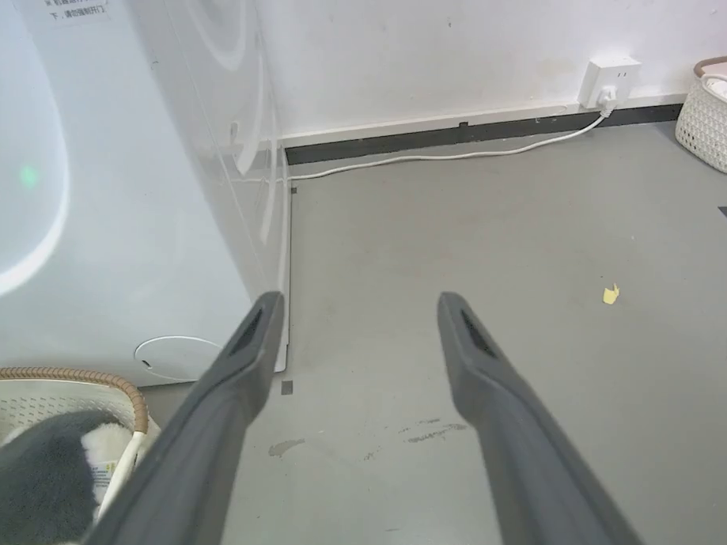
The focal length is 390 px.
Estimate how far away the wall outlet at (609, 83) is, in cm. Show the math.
Physical size ≈ 10.2 cm
Endpoints: (584, 75), (630, 90)
Size in the image = √((630 − 584)² + (90 − 75)²) = 48 px
Distance = focal length × physical size / size in the image = 390 × 10.2 / 48 = 82.9 cm
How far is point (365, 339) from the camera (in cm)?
58.6
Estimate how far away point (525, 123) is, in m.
0.847
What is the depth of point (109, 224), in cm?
30.8
